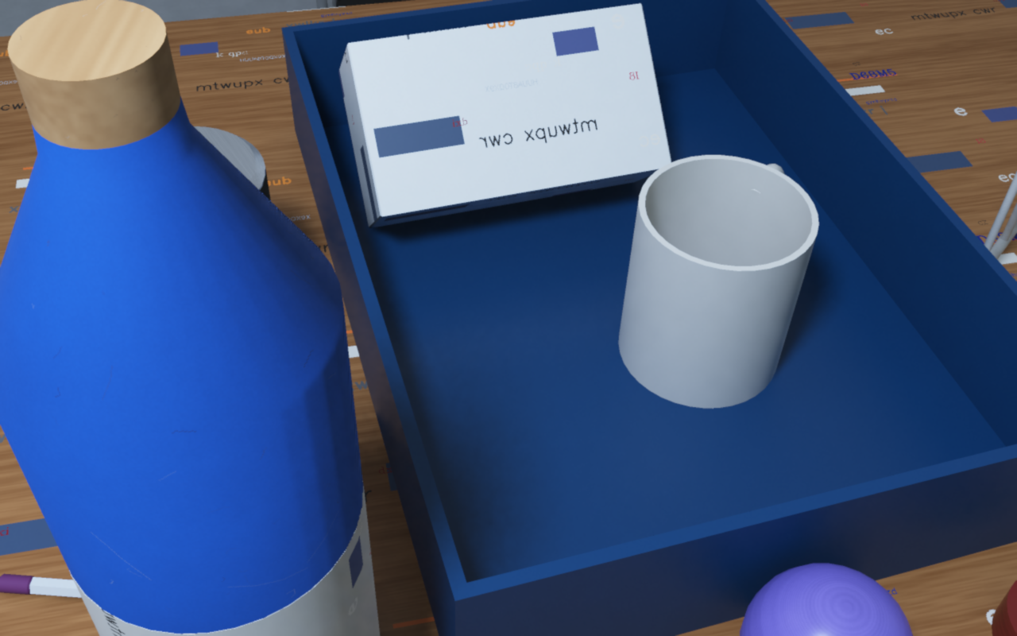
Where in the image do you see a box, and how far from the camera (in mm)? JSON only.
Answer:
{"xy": [502, 113], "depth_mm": 603}

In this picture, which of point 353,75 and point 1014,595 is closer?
point 1014,595

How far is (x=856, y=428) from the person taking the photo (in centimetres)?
55.2

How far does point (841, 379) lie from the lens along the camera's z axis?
1.886 feet

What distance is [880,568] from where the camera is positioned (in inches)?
19.18

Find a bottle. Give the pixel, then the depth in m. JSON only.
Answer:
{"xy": [173, 358], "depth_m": 0.239}

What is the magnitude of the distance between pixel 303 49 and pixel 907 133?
0.396m

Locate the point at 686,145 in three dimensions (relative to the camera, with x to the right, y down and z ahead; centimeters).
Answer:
(11.4, -11.1, 71.2)

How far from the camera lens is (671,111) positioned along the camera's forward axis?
2.423 ft

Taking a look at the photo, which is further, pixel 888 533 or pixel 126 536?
pixel 888 533

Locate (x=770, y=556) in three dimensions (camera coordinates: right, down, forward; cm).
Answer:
(10.6, 9.6, 44.7)

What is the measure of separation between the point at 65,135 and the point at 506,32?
414mm

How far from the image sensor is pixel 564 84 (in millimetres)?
611

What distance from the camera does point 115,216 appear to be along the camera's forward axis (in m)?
0.228

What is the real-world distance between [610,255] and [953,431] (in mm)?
206

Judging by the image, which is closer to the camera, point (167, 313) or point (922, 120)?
point (167, 313)

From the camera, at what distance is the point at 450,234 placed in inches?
25.43

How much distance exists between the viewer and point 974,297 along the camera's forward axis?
54.8cm

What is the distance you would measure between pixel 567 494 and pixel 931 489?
0.528ft
